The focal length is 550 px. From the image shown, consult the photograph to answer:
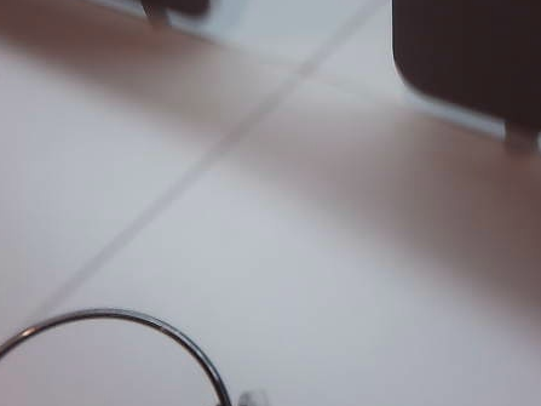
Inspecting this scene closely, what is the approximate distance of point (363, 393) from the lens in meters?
0.299

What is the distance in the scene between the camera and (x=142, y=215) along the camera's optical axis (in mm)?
412

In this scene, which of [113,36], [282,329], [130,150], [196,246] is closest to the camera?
[282,329]

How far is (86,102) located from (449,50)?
1.070 ft

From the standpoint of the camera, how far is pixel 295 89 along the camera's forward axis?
475 mm

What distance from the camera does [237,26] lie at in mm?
554

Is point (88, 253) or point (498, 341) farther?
point (88, 253)

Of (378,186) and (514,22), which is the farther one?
(378,186)

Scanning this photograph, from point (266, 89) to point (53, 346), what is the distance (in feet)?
0.870

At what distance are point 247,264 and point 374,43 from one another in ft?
0.830

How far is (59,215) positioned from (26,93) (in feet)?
0.582

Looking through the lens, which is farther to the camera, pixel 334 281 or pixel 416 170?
pixel 416 170

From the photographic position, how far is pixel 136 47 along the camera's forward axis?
0.560 metres

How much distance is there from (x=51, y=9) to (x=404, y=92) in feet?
1.422

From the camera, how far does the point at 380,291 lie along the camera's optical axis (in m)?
0.336

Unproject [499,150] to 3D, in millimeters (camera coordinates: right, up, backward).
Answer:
(164, 37, -391)

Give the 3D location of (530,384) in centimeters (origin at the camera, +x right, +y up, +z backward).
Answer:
(13.6, -9.5, -28.6)

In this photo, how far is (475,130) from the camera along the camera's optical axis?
40.8cm

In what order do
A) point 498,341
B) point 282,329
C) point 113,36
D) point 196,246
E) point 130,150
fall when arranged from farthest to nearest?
point 113,36
point 130,150
point 196,246
point 282,329
point 498,341

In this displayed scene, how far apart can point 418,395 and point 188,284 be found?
0.159 metres

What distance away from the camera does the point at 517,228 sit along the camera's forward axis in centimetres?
34.8

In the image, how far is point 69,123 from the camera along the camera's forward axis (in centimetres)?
50.0

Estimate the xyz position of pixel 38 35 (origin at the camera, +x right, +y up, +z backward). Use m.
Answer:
(-0.254, 0.183, -0.610)
